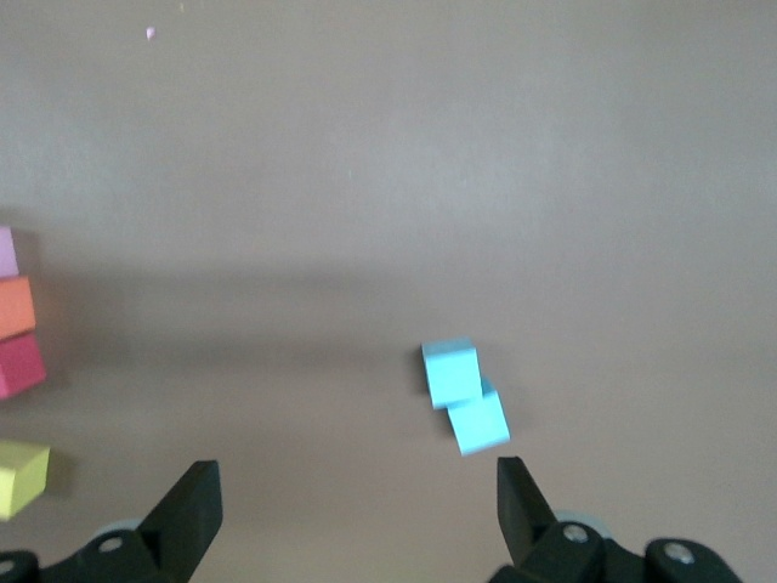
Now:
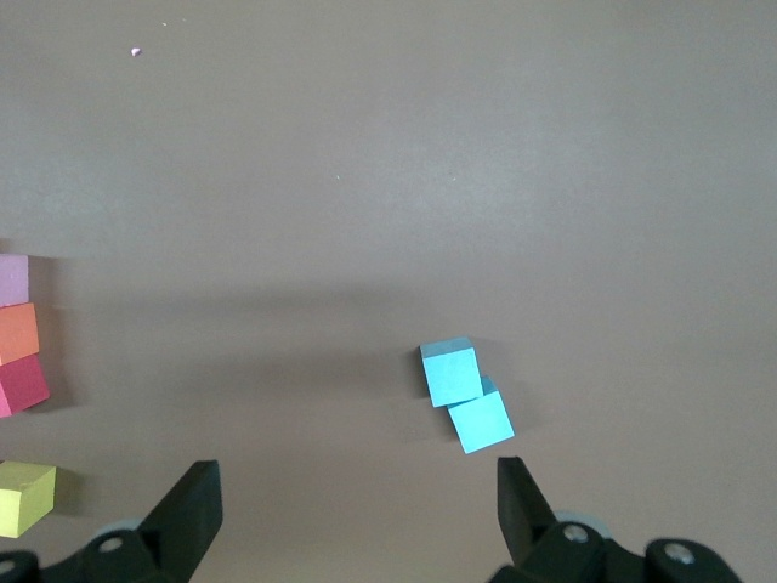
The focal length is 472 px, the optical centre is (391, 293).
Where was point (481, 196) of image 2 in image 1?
[490, 200]
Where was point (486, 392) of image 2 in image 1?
[485, 394]
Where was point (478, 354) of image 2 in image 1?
[480, 355]
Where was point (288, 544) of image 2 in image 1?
[280, 533]
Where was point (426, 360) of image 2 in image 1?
[428, 359]
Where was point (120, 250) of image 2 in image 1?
[125, 234]
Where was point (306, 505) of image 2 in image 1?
[300, 496]
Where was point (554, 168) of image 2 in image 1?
[563, 177]
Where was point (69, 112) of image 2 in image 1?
[79, 90]
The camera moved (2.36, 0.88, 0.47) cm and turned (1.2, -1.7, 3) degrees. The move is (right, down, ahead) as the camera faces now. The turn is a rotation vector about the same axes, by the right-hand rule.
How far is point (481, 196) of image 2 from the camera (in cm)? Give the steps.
In image 1: (490, 200)
Lens distortion: small
Corrected for the turn = (490, 200) rotated by (-1.2, 1.7, -3) degrees = (500, 204)
Disparity in x = 500 - 481 = 19 px
Pixels from centre = 500 - 391 = 109 px
Depth = (focal length · move right - pixels from centre · move ahead) / disparity = (472 · 2.36 - 109 · 0.47) / 19 = (1113.92 - 51.23) / 19 = 1062.69 / 19 = 55.9 cm
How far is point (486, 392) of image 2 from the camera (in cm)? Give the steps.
In image 1: (485, 394)
Lens distortion: small
Corrected for the turn = (485, 394) rotated by (-1.2, 1.7, -3) degrees = (506, 400)
Disparity in x = 506 - 486 = 20 px
Pixels from centre = 506 - 391 = 115 px
Depth = (focal length · move right - pixels from centre · move ahead) / disparity = (472 · 2.36 - 115 · 0.47) / 20 = (1113.92 - 54.05) / 20 = 1059.87 / 20 = 53.0 cm
